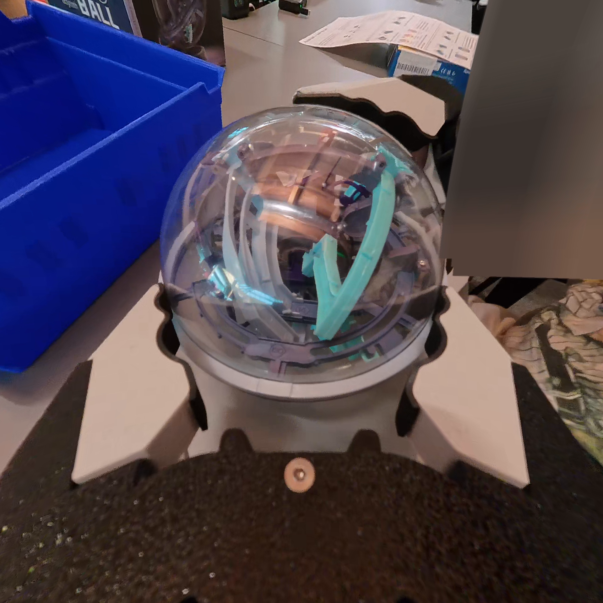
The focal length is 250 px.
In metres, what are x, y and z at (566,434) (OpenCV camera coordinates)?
(0.064, 0.032, 0.061)

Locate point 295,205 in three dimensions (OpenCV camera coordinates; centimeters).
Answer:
(-0.3, -4.0, 10.6)

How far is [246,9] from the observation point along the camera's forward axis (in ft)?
2.003

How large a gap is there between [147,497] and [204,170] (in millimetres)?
117

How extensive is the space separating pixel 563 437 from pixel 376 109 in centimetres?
15.9

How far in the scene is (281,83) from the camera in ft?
1.512

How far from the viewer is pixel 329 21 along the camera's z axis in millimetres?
699

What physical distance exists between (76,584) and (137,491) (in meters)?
0.013

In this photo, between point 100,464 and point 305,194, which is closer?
point 100,464

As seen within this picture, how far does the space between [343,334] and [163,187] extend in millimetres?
217

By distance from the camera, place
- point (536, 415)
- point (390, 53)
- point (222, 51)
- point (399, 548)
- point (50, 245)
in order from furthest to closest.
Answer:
point (390, 53) → point (222, 51) → point (50, 245) → point (536, 415) → point (399, 548)

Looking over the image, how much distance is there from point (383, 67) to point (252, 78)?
0.328 meters

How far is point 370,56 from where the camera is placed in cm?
60.0

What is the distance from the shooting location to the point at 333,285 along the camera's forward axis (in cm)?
9.9

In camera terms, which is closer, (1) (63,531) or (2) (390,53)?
(1) (63,531)

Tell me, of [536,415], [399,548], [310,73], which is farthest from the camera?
[310,73]

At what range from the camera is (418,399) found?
6.9 cm

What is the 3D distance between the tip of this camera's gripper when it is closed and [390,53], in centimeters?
73.9

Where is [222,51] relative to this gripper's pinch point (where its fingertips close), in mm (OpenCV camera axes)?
(-138, -422, 288)

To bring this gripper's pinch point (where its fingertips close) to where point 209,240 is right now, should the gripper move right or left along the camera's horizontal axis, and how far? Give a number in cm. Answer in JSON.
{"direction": "left", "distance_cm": 3.9}

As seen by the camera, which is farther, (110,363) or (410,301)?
(410,301)

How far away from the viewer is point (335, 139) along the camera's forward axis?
113 mm

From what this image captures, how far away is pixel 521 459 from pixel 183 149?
0.940 feet

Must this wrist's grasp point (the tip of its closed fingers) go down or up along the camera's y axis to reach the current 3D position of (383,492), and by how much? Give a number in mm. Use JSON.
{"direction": "down", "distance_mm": 50}

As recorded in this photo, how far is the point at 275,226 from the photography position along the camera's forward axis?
0.105 m

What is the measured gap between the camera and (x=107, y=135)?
316mm

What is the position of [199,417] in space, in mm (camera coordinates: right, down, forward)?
(-30, 34, 75)
